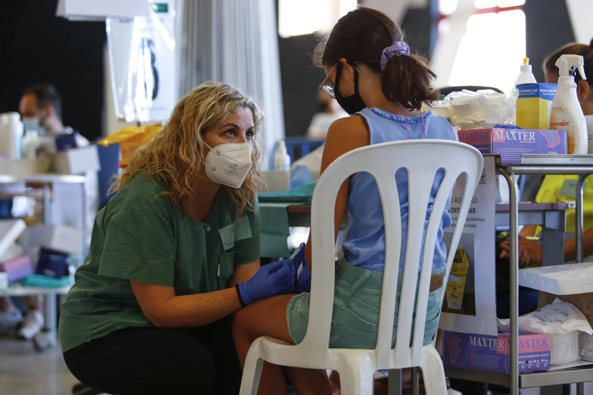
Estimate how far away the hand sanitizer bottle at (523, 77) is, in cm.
409.2
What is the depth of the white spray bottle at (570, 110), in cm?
397.5
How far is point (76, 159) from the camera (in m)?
6.13
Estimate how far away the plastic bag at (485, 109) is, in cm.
394.4
